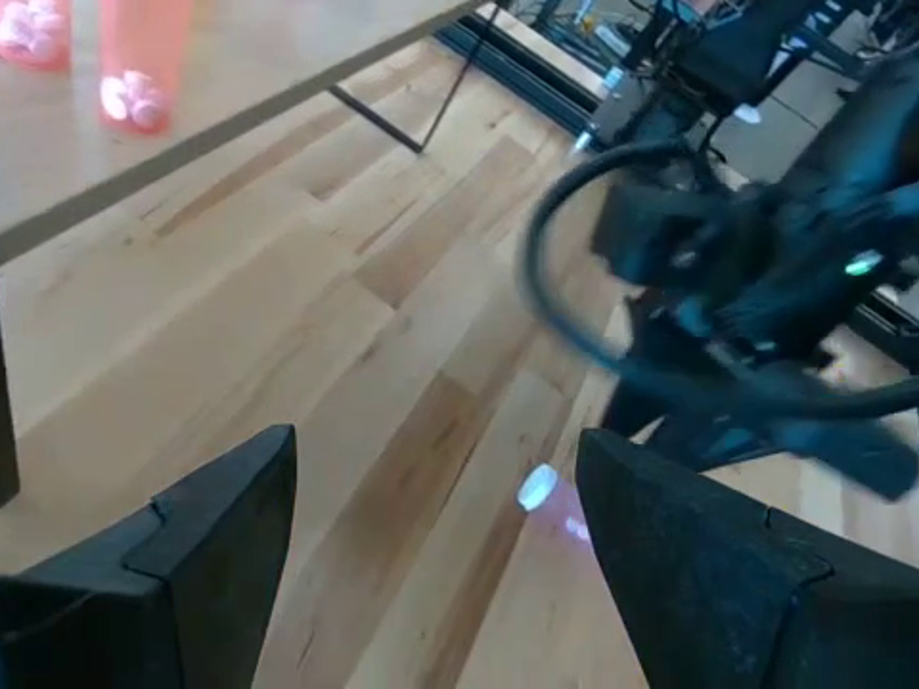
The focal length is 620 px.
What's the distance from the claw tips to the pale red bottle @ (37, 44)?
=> 18.2 centimetres from the fingertips.
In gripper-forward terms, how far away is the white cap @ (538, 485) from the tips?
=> Close to 20.8 centimetres.
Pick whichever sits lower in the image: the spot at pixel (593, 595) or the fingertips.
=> The spot at pixel (593, 595) is lower in the image.
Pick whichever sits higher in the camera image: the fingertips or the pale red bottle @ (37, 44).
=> In the camera image, the pale red bottle @ (37, 44) appears higher than the fingertips.
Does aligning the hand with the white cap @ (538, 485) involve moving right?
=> yes
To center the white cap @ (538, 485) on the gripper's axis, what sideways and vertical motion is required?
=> The gripper should go 7.2 centimetres to the right and 13.7 centimetres down.
